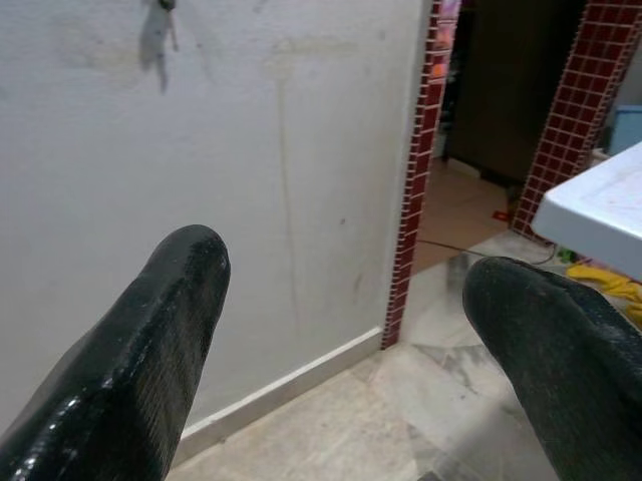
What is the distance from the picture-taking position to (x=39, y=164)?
0.50 m

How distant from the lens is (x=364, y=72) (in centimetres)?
72.6

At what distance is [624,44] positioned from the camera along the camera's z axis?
4.061ft

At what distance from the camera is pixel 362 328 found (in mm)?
1083

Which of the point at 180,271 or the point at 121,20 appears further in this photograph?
the point at 121,20

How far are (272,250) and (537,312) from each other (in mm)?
723

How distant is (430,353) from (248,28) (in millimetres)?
956

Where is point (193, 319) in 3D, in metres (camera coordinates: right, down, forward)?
(-0.025, 0.015, 0.078)

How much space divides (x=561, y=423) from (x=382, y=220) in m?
0.87

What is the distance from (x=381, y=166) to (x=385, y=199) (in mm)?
83

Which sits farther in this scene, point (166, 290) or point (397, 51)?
point (397, 51)

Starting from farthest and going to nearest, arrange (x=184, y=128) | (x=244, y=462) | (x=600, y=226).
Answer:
(x=244, y=462) > (x=184, y=128) > (x=600, y=226)

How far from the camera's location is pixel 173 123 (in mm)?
570

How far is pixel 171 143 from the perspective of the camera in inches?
22.86

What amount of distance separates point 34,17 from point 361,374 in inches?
38.87

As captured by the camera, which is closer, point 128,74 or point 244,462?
point 128,74

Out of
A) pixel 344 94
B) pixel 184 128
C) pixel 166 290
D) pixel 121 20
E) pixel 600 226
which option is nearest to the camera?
pixel 166 290

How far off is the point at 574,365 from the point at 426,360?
115.4 cm

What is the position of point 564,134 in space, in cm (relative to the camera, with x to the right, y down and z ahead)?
(84.7, -36.4, 142.9)

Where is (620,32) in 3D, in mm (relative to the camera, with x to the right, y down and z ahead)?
(901, -624, 1239)

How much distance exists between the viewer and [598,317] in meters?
0.07

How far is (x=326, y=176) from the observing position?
788mm

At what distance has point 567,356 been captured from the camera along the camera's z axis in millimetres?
69
